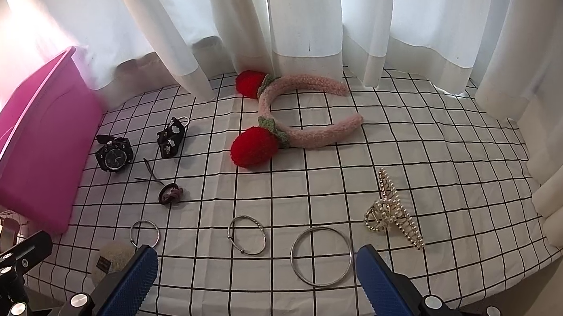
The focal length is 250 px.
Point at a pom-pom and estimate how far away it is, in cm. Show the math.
Pixel: (254, 147)
Edge pixels: (233, 161), (273, 134)
Size in the image = √((273 − 233)² + (161 − 134)²) = 48 px
Physical size ≈ 6.4 cm
Depth = focal length × physical size ÷ size in the image = 250 × 6.4 ÷ 48 = 33.3 cm
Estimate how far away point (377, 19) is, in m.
0.272
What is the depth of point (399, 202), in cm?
25.5
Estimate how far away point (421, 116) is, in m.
0.345
